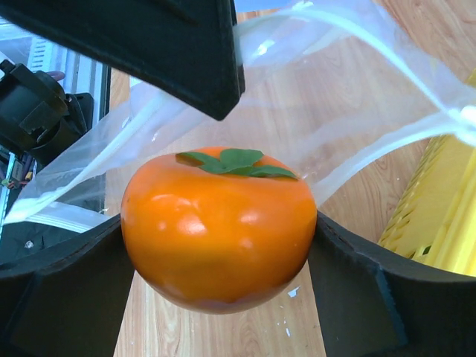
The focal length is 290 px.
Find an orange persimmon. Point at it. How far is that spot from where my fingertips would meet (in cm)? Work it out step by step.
Where the fingertips would meet: at (223, 214), depth: about 14.9 cm
Orange persimmon: at (219, 219), depth: about 8.9 cm
Ahead = object depth - fingertip depth = 8.9 - 14.9 = -6.0 cm
Right of the fingertips: about 0.1 cm
Down from the fingertips: about -0.6 cm
Total distance = sqrt(ahead^2 + right^2 + down^2) = sqrt((-6.0)^2 + 0.1^2 + (-0.6)^2) = 6.0 cm
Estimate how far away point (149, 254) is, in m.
0.09
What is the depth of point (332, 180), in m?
0.39
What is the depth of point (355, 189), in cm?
38.3
